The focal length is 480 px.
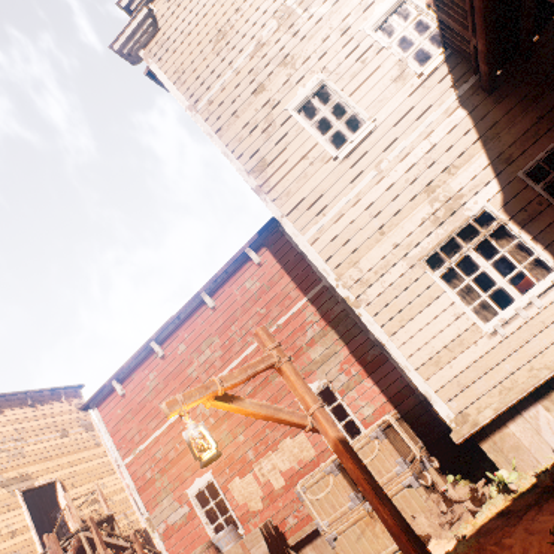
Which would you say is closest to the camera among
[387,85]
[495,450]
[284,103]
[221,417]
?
[495,450]

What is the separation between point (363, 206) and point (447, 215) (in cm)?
140

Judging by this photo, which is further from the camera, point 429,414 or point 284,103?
point 429,414

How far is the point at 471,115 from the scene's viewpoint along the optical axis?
7.98 m

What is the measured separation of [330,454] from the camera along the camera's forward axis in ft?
37.0

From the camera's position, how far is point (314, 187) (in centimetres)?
896

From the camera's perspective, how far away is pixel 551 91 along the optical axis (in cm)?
752

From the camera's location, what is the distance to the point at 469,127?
7957mm

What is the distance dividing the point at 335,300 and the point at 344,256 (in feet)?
10.4

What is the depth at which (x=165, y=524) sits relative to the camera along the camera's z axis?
12.9m

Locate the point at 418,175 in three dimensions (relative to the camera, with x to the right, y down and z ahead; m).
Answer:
(2.39, -1.75, 8.20)

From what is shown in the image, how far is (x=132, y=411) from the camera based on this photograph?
13.7m

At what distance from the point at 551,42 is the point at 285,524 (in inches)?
435

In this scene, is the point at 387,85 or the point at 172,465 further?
the point at 172,465

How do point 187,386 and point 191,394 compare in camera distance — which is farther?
point 187,386

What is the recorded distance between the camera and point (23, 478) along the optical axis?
1738 cm

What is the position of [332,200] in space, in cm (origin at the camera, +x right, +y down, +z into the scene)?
(99, -142, 881)

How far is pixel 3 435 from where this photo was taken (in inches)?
705

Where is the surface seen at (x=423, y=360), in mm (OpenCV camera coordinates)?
(2313, 1312, 7890)

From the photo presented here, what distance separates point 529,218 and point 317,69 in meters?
4.72

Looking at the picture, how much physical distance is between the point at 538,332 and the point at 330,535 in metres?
5.08

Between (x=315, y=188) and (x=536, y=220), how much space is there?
3627 millimetres

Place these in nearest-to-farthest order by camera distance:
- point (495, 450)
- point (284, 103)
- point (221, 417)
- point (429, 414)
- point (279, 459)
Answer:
point (495, 450) < point (284, 103) < point (429, 414) < point (279, 459) < point (221, 417)
